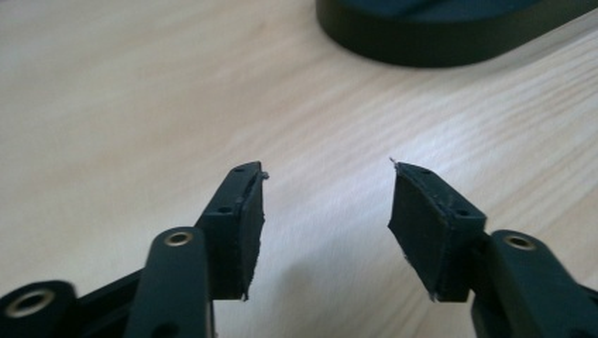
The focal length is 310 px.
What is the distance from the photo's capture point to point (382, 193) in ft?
0.457

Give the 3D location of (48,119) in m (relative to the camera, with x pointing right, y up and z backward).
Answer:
(-0.160, 0.032, -0.194)

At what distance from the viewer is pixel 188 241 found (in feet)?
0.220

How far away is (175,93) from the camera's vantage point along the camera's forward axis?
0.194 metres

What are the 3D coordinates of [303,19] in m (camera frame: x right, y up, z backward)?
(0.003, 0.112, -0.227)

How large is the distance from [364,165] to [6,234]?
0.582ft

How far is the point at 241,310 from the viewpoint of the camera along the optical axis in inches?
4.62

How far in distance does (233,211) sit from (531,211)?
125mm

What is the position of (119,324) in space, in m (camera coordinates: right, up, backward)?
(-0.036, -0.031, -0.060)

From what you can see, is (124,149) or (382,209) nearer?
(382,209)

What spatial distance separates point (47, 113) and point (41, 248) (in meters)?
0.102

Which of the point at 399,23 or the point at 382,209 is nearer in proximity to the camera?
the point at 382,209

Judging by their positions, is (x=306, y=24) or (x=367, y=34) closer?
(x=367, y=34)

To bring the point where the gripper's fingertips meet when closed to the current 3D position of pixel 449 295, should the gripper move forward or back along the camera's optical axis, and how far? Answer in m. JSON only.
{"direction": "back", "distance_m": 0.038}

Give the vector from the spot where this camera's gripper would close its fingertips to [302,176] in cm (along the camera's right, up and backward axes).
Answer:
(-0.8, 0.4, -3.6)

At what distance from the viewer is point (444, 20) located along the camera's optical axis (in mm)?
161

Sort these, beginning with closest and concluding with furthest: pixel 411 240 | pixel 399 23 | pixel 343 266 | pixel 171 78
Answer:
pixel 411 240 < pixel 343 266 < pixel 399 23 < pixel 171 78

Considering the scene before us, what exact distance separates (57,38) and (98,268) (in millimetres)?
220

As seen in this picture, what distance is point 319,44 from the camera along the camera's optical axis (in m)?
0.207

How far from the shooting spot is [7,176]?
170mm

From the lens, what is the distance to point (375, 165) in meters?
0.148

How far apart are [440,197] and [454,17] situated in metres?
0.146

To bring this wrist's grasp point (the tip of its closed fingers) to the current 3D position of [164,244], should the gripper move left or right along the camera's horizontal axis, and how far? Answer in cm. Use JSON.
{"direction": "left", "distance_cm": 3.9}

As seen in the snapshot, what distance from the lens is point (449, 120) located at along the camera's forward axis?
15.8 cm

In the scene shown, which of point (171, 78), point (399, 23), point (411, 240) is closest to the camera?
point (411, 240)

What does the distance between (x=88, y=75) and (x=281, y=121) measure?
0.153 m

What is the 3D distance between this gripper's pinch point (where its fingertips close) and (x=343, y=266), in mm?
34
